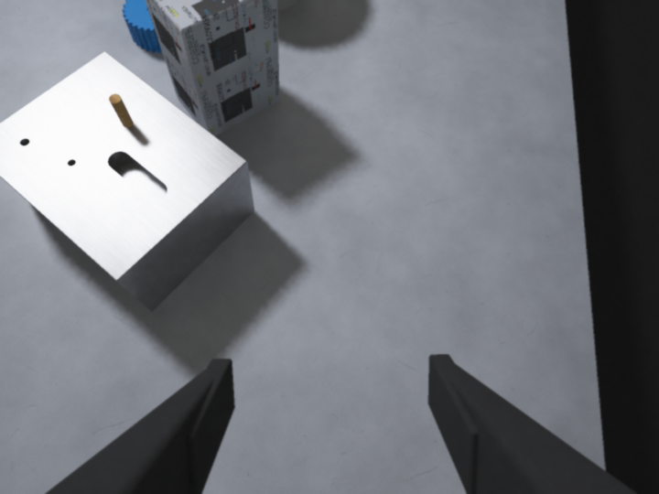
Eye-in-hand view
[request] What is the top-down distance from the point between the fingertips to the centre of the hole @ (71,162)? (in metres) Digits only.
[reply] 0.182
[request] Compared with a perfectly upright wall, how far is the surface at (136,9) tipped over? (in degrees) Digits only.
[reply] 90
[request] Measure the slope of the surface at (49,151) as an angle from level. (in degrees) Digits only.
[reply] 0
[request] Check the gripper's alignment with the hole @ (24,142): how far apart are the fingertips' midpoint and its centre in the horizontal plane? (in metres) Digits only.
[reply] 0.211
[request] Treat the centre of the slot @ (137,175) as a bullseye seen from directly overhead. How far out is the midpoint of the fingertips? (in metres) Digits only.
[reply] 0.153
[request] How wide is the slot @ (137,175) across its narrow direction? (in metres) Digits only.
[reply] 0.013
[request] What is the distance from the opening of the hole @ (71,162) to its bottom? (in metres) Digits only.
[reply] 0.005
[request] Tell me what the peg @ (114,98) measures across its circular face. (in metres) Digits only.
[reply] 0.007
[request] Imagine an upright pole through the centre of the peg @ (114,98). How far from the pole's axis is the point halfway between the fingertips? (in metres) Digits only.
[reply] 0.186
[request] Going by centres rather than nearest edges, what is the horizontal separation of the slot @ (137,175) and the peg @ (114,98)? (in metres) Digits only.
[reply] 0.036
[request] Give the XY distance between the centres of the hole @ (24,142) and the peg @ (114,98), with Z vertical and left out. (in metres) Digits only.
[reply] 0.055
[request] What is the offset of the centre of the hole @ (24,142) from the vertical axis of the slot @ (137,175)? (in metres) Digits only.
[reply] 0.066
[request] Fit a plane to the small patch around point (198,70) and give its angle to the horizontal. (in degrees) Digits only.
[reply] 90
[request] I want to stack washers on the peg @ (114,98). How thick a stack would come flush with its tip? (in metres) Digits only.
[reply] 0.021
